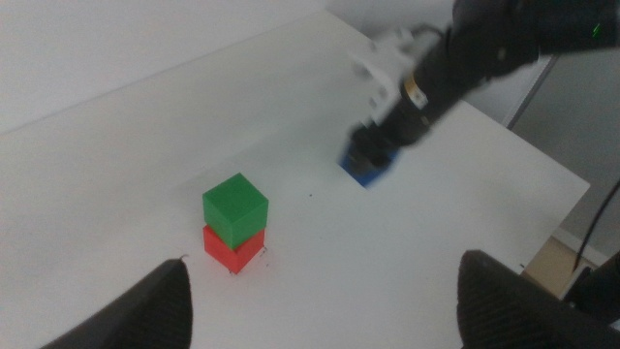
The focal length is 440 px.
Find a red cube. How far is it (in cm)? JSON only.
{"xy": [235, 257], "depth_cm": 48.0}
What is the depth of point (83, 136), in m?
0.64
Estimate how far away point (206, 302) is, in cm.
49.3
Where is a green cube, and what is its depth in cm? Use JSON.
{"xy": [235, 204], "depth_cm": 44.5}
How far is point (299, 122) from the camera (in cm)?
70.4
